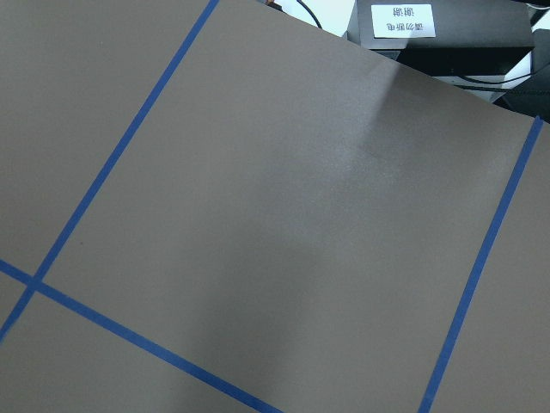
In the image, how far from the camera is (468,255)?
1.358ft

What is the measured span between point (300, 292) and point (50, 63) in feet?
1.269

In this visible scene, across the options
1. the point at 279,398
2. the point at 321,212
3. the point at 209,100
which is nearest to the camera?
the point at 279,398

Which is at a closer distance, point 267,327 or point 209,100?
point 267,327

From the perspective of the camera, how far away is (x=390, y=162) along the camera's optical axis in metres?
0.436

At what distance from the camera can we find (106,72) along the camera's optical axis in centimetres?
45.7

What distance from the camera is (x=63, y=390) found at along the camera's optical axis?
0.381 metres

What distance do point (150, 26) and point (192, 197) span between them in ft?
0.714

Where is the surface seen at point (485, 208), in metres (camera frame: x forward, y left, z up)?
(0.425, -0.225, -0.004)

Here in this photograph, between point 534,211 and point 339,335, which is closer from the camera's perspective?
point 339,335

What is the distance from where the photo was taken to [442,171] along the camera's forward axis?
434mm

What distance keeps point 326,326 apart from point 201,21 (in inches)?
14.76

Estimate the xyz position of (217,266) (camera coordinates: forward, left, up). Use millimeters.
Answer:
(409, 59, -63)

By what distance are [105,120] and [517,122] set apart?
0.465 meters

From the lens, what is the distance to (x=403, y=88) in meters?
0.456

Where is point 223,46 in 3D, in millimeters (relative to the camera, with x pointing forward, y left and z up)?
(466, 61, 186)

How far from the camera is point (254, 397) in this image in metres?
0.382

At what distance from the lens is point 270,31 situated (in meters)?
0.470

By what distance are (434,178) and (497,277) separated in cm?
12.0

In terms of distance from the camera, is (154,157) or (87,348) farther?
(154,157)

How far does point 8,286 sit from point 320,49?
42.5 cm

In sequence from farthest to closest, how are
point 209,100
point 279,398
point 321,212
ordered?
point 209,100 → point 321,212 → point 279,398

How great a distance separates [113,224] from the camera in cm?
41.8
